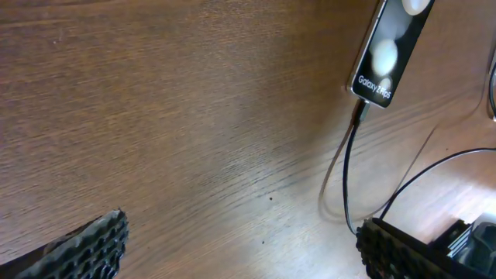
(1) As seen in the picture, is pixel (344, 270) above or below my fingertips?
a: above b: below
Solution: b: below
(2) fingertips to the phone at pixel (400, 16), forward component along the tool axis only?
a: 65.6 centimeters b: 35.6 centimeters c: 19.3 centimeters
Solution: c: 19.3 centimeters
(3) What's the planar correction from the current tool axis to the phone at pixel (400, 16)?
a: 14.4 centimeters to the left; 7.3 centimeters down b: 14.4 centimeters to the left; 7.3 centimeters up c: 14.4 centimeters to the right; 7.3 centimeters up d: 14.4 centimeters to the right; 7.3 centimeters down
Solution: c: 14.4 centimeters to the right; 7.3 centimeters up
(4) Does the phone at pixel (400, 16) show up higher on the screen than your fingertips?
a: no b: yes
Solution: b: yes
